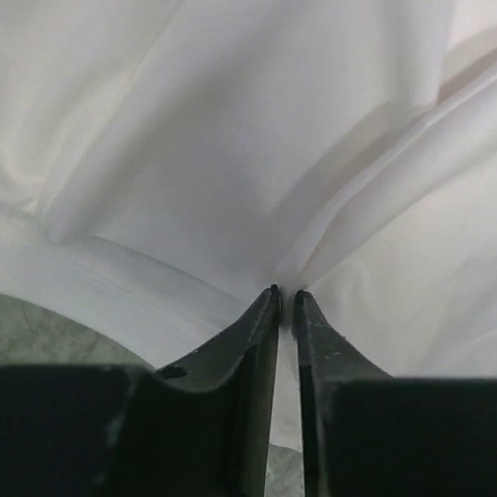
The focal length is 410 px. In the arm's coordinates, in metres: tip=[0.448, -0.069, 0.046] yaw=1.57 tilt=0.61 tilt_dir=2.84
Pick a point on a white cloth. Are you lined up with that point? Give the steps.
White cloth: pixel (419, 163)
Going straight down, the gripper lands at: (280, 279)
Offset right in the picture ≈ 0.054 m
Offset up in the picture ≈ 0.048 m
Picture right, in the arm's axes = (cos(yaw), sin(yaw)) = (cos(1.57), sin(1.57)) = (0.001, 1.000)
Picture up, in the arm's axes = (-sin(yaw), cos(yaw)) = (-1.000, 0.001)
Move = offset right · picture right + offset up · picture up = 0.054 · (0.001, 1.000) + 0.048 · (-1.000, 0.001) = (-0.048, 0.054) m
New position = tip + move = (0.448, -0.069) + (-0.048, 0.054) = (0.400, -0.015) m
Length of the move = √((-0.048)² + 0.054²) = 0.072 m
Lined up (within 0.02 m)? 0.072 ≥ 0.02, so no
